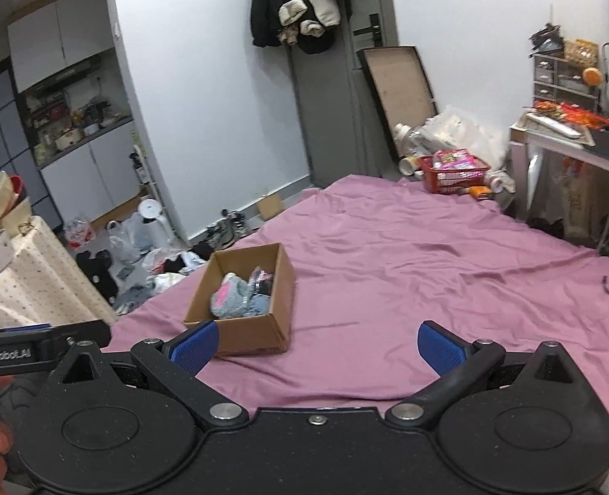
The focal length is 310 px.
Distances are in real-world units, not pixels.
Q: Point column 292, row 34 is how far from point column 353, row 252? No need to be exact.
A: That's roughly 1196 mm.
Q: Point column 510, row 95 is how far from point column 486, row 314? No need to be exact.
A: That's roughly 870 mm.
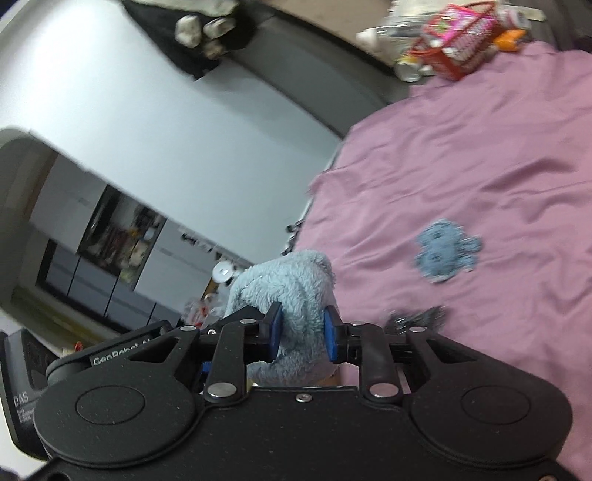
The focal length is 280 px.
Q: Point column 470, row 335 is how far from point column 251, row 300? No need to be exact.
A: That's roughly 183 mm.
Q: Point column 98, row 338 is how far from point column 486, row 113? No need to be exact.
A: That's roughly 3458 mm.
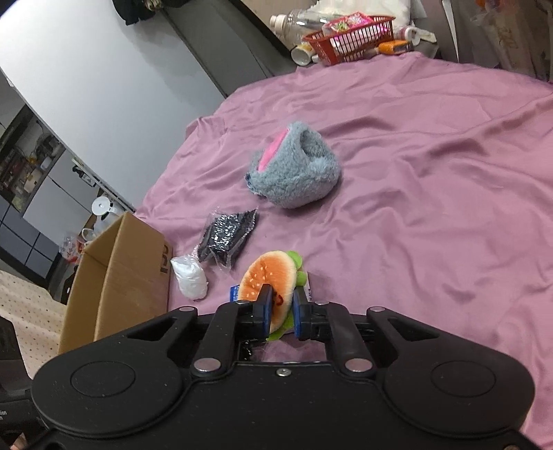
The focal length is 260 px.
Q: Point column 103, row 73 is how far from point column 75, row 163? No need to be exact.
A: That's roughly 600 mm.
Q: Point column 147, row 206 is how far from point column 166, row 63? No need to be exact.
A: That's roughly 1189 mm.
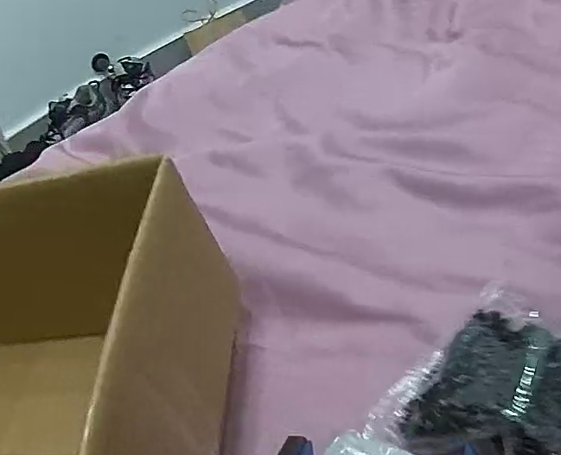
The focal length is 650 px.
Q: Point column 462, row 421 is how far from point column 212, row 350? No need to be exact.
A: That's roughly 91 mm.
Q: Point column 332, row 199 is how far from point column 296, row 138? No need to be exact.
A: That's roughly 56 mm.
